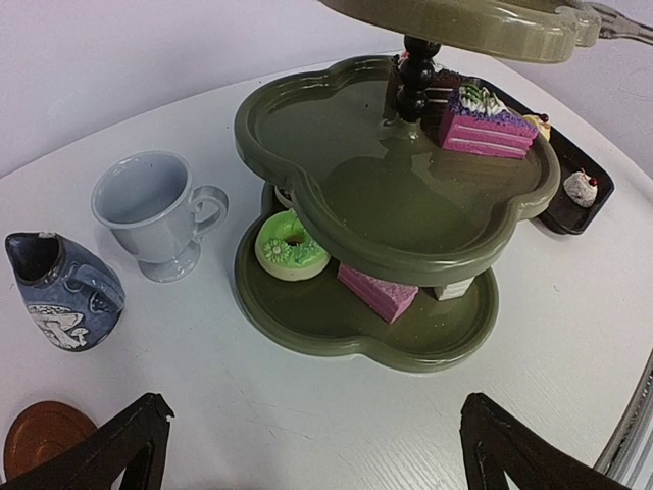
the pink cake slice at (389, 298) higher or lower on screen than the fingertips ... higher
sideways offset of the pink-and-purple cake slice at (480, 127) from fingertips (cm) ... right 11
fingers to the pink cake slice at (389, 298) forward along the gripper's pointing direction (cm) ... 17
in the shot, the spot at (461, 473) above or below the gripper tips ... below
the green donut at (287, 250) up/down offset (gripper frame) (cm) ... down 5
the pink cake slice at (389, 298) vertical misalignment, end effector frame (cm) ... down 7
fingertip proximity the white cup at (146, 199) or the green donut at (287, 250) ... green donut
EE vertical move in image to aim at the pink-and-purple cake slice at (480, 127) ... up
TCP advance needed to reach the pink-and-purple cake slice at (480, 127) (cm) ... 17
